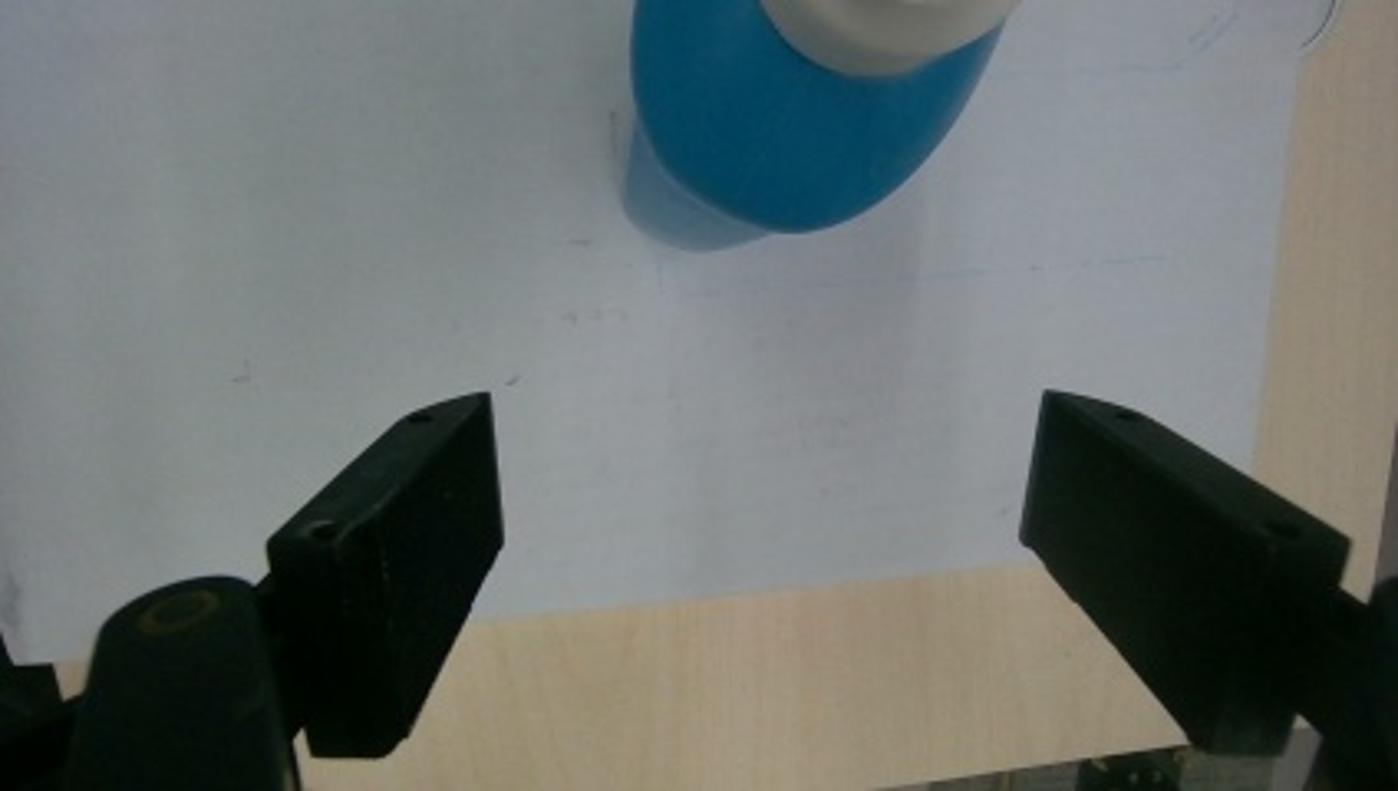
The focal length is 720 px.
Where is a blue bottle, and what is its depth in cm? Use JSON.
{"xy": [802, 93], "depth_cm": 9.1}
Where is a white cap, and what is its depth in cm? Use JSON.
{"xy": [865, 37], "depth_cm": 7.7}
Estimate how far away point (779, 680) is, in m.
0.302
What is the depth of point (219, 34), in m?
0.228
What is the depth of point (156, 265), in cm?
24.0
